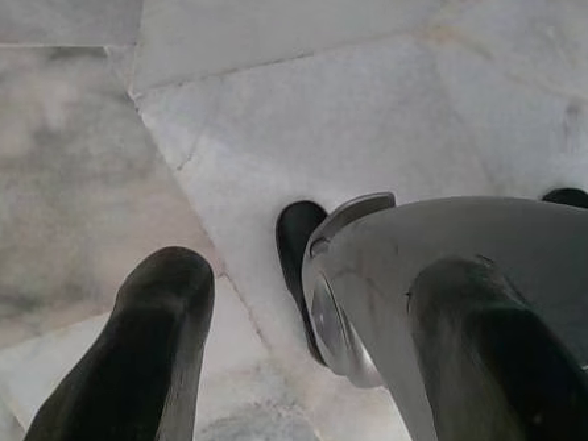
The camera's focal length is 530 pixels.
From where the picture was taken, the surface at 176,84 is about 574 millimetres away.
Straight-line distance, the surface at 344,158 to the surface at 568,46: 274 millimetres.
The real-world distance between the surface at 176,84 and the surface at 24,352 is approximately 342 millimetres.
